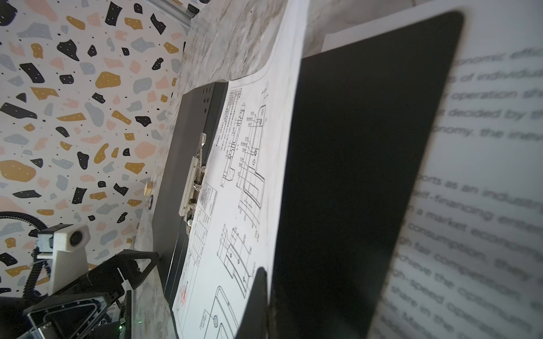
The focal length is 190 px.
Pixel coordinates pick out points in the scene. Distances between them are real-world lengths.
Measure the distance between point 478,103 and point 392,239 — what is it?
0.06 meters

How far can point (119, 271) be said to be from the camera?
33.5 cm

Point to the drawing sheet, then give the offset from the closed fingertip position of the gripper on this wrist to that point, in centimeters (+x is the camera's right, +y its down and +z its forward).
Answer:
(235,176), offset (-3.2, -4.3, 9.8)

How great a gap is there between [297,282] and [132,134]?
2.279ft

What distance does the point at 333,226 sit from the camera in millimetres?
102

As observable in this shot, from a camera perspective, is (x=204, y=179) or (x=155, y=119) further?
(x=155, y=119)

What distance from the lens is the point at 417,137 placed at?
8.0 centimetres

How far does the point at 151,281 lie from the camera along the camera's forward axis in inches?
14.77

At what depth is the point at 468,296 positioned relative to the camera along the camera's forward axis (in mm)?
63

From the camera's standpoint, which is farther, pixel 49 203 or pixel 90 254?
pixel 90 254

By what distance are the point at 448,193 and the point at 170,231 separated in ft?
1.15

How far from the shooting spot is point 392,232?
0.265ft

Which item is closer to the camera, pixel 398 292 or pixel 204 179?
pixel 398 292

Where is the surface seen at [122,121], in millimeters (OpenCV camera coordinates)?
(-452, -136, 589)

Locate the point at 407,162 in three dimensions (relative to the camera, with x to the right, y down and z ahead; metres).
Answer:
(0.060, -0.002, 0.081)

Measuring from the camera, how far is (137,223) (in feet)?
2.30

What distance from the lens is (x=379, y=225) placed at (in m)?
0.09

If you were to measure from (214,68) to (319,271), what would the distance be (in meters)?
0.31
